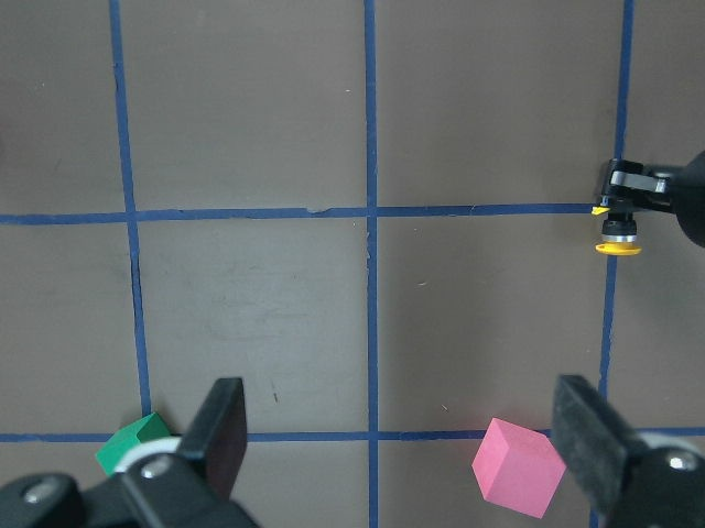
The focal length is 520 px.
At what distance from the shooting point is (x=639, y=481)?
0.311 feet

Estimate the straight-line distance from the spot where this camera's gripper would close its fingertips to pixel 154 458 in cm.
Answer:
7.8

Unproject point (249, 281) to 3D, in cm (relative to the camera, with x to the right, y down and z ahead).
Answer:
(-11.2, 1.9, 51.8)

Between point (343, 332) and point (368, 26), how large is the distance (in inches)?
11.65

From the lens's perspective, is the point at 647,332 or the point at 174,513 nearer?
the point at 174,513

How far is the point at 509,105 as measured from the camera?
48.9 centimetres

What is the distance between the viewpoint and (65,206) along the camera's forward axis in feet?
1.66

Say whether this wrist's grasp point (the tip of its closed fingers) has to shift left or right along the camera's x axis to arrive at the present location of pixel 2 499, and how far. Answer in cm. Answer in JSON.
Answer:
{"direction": "left", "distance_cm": 7.6}

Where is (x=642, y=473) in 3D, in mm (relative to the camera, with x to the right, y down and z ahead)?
(54, 40, 98)

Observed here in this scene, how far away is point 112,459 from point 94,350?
0.11 metres

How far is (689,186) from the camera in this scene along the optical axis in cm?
33.8

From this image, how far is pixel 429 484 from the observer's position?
551 millimetres

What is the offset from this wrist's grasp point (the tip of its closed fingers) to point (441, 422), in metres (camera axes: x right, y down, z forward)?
(0.072, 0.130, 0.381)

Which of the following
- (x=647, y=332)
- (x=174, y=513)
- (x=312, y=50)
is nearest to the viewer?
(x=174, y=513)

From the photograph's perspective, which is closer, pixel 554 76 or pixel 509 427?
pixel 554 76

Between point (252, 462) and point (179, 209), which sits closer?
point (179, 209)

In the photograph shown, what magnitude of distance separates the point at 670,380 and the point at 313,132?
44.2 cm

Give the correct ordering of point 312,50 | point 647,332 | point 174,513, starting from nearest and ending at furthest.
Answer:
point 174,513 < point 312,50 < point 647,332

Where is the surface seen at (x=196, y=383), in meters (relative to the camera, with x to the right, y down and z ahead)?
(-0.171, 0.126, 0.535)

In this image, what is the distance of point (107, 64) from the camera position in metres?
0.48

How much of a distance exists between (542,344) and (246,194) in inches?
13.16

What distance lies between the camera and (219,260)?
0.51 meters

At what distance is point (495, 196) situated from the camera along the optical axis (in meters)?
0.50

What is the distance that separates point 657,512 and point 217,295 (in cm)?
48.1

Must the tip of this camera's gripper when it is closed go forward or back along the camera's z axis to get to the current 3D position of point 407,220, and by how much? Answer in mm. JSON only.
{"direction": "forward", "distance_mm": 348}

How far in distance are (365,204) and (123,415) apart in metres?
0.34

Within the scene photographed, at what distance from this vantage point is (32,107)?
19.36 inches
